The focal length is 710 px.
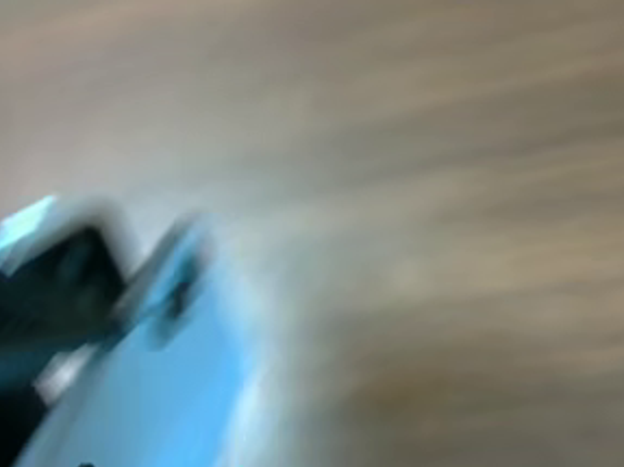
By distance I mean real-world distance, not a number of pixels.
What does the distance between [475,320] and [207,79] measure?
0.31 metres

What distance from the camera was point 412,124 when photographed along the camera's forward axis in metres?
0.52

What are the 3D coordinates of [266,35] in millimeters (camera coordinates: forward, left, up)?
(599, 34, 162)

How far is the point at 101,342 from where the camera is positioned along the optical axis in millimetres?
213

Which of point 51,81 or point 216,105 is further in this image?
point 51,81

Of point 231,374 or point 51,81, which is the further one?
point 51,81

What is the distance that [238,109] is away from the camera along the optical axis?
23.05 inches

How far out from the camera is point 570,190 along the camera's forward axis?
0.45m

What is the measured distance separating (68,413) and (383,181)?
0.35 metres

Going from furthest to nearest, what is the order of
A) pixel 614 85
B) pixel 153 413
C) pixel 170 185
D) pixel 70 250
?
pixel 170 185 > pixel 614 85 > pixel 70 250 > pixel 153 413

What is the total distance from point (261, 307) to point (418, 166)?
0.495 feet

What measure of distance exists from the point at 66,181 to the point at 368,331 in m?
0.30

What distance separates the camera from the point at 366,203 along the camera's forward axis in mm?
511

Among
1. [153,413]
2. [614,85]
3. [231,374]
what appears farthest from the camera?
[614,85]

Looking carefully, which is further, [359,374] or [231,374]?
[359,374]

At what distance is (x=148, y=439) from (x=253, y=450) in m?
0.28

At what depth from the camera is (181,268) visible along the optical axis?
0.825 feet

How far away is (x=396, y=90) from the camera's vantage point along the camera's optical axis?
532mm

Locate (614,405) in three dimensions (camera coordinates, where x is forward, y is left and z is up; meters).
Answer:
(0.397, -0.181, -0.104)

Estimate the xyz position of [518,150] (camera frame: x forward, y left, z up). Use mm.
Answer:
(475, -144, 58)

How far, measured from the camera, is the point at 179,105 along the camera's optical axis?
611 mm

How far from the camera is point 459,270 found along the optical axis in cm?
46.5

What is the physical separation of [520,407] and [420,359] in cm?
7.3
